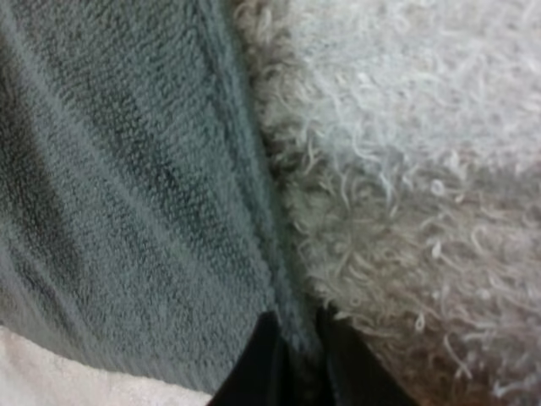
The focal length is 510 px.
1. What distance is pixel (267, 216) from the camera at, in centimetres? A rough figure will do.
Around 11cm.
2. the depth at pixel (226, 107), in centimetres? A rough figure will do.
I'd say 11cm.
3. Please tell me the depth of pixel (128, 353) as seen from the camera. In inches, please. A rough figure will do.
I'd say 7in.
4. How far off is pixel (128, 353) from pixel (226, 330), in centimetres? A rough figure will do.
approx 7cm
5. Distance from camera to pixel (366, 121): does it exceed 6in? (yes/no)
No.
